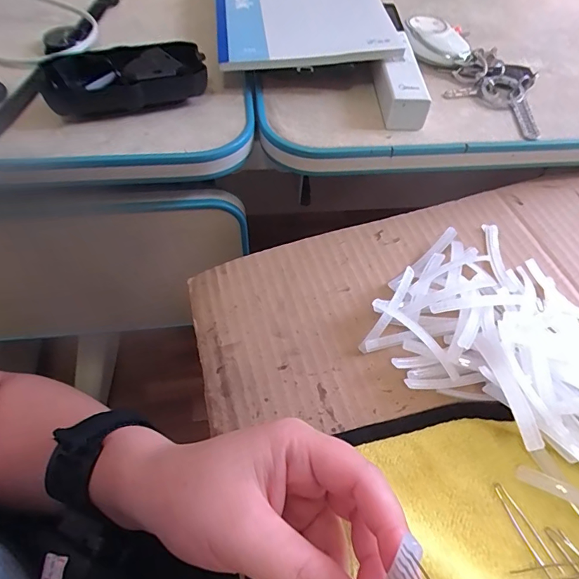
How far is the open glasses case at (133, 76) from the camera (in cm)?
31.9
